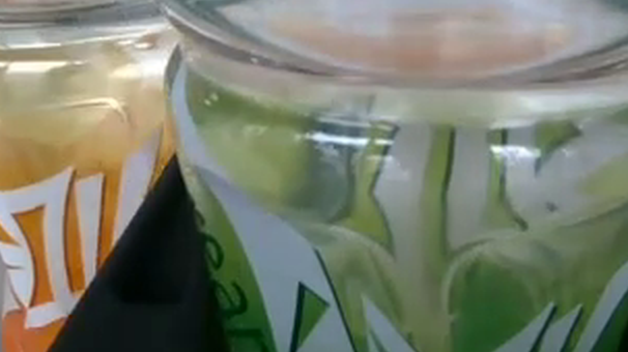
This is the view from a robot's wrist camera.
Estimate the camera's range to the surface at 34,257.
Approximately 14 cm.
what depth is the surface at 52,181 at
About 13 cm from the camera.
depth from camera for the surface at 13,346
I'd say 16 cm.
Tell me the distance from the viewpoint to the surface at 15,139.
I'd say 13 cm.
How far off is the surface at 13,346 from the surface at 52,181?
approx 5 cm
